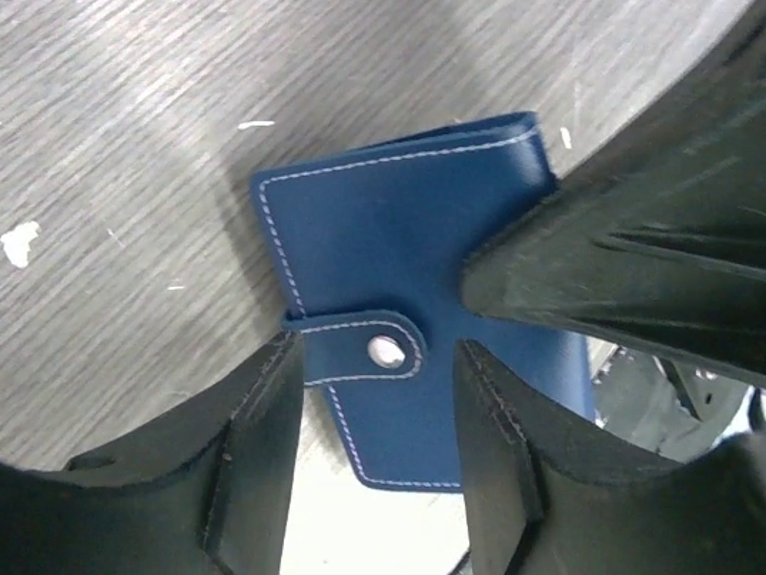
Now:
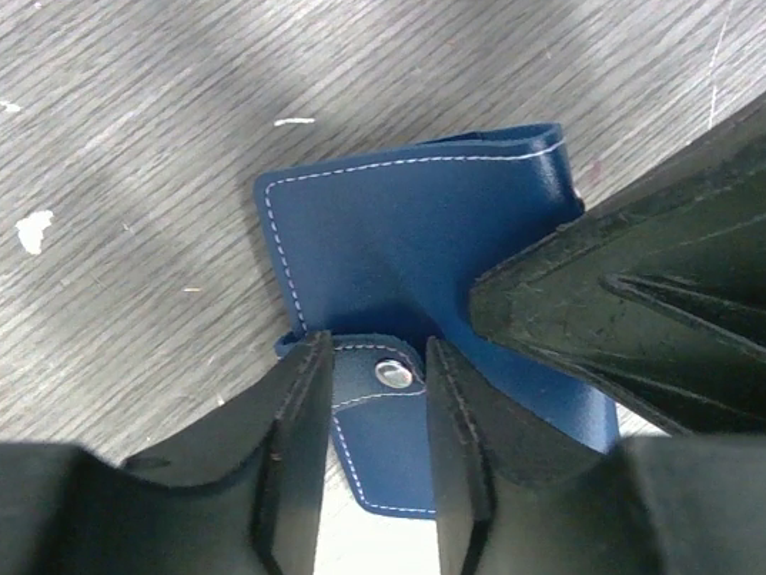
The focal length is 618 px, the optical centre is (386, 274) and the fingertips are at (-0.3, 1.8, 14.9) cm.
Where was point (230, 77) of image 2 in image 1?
[198, 86]
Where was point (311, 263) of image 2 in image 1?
[307, 251]
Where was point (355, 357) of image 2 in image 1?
[349, 335]
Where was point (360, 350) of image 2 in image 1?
[354, 328]
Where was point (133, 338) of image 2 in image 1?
[123, 341]
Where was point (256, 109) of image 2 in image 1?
[222, 114]
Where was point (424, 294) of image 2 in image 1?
[417, 274]
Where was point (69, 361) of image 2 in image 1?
[61, 371]
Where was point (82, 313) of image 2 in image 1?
[71, 321]
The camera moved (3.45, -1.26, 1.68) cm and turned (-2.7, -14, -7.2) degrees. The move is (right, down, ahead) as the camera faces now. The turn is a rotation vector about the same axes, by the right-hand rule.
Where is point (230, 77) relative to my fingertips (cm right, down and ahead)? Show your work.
In image 1: (198, 86)
Lens distortion: small
Without the rotation = (198, 86) rotated by (2.7, 14, 7.2) degrees = (378, 49)
Shift in x = 378 - 230 = 148 px
Pixels from centre = 378 - 386 = -8 px
Depth = (focal length * move right - pixels from centre * move ahead) / shift = (618 * 3.45 - (-8) * 1.68) / 148 = (2132.1 - (-13.44)) / 148 = 2145.54 / 148 = 14.5 cm
Right of the camera = (x - centre x) * depth / focal length = (230 - 386) * 14.5 / 618 = -3.7 cm
Down from the camera = (y - centre y) * depth / focal length = (77 - 274) * 14.5 / 618 = -4.6 cm
Offset = (right, down, depth) - fingertips = (-3.7, -4.6, 14.5) - (-0.3, 1.8, 14.9) = (-3.4, -6.4, -0.4) cm
Between the fingers? no
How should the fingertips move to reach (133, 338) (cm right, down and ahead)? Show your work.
In image 1: (123, 341)
Lens distortion: small
Without the rotation = (123, 341) rotated by (2.7, 14, 7.2) degrees = (284, 286)
Shift in x = 284 - 133 = 151 px
Pixels from centre = 284 - 386 = -102 px
Depth = (focal length * move right - pixels from centre * move ahead) / shift = (618 * 3.45 - (-102) * 1.68) / 151 = (2132.1 - (-171.36)) / 151 = 2303.46 / 151 = 15.3 cm
Right of the camera = (x - centre x) * depth / focal length = (133 - 386) * 15.3 / 618 = -6.3 cm
Down from the camera = (y - centre y) * depth / focal length = (338 - 274) * 15.3 / 618 = 1.6 cm
Offset = (right, down, depth) - fingertips = (-6.3, 1.6, 15.3) - (-0.3, 1.8, 14.9) = (-6.0, -0.2, 0.4) cm
Between the fingers? no
